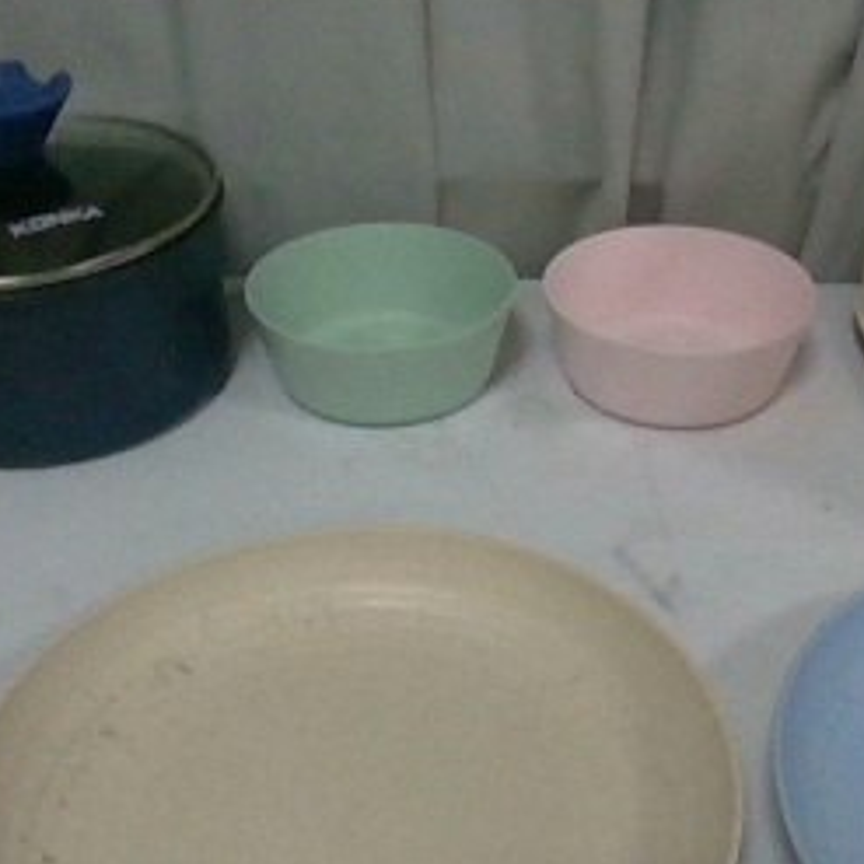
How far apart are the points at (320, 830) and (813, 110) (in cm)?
41.2
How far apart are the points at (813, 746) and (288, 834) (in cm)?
16.2
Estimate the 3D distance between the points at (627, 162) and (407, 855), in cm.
36.8
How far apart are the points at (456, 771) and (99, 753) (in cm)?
11.2
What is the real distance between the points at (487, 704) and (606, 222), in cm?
29.8
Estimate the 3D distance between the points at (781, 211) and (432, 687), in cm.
32.8
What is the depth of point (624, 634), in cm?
44.8
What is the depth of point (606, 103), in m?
0.617
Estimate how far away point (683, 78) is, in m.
0.621
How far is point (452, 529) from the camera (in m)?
0.518
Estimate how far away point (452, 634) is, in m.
0.473
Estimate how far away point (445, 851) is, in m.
0.397
